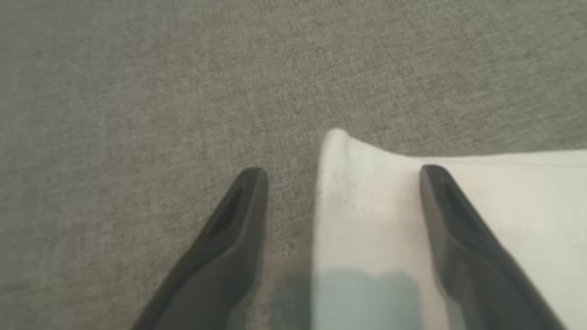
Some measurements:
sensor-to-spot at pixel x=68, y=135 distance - 0.11 meters.
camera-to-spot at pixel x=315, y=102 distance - 0.11 meters.
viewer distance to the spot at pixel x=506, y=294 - 0.07 meters.
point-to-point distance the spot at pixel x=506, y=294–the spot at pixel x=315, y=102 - 0.06 meters.
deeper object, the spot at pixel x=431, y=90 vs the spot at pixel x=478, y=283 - The spot at pixel x=431, y=90.
